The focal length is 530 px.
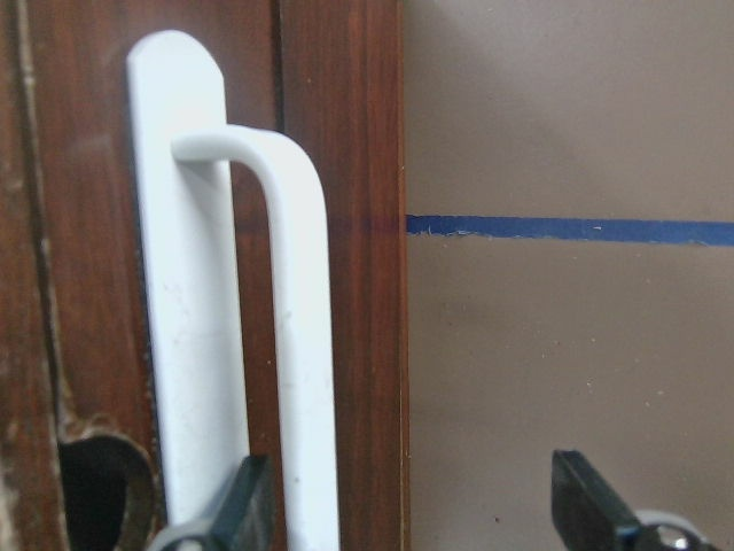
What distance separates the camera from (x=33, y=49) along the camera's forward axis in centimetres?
9.4

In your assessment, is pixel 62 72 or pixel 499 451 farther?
pixel 499 451

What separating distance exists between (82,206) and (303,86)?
0.311 ft

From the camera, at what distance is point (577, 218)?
24.2 centimetres

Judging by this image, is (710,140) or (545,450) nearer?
(710,140)

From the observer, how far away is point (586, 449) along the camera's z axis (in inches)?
10.00

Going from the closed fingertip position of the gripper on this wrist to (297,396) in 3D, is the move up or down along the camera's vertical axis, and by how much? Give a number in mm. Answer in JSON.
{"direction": "up", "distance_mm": 33}

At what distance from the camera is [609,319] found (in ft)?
0.793

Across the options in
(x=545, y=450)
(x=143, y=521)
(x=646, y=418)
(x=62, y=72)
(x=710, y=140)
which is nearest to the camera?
(x=62, y=72)

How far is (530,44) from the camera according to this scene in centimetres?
23.9

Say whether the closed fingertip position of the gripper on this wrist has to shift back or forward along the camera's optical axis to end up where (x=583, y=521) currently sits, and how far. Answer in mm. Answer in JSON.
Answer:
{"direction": "back", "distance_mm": 34}

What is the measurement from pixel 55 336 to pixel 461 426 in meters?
0.219

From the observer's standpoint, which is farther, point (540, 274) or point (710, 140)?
point (540, 274)

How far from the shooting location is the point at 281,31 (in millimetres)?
163

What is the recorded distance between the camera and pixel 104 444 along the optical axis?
0.110 meters

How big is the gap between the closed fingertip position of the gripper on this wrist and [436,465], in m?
0.137

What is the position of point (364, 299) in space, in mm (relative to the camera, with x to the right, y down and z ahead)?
(-4, 12, 229)

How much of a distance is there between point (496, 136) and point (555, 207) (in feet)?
0.143

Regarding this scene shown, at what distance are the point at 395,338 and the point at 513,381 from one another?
0.063 m

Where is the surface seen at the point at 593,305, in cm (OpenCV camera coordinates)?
(10.1, 1.6, 24.4)

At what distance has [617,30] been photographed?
22.4 centimetres

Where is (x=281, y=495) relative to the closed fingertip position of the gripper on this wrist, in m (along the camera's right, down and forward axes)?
(-0.040, 0.010, 0.006)

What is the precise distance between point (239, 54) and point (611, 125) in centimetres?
16.5

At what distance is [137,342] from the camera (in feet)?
0.375

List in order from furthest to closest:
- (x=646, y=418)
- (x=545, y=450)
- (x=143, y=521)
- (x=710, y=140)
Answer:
(x=545, y=450) → (x=646, y=418) → (x=710, y=140) → (x=143, y=521)

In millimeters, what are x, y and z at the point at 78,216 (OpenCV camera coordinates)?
(-56, -11, 101)
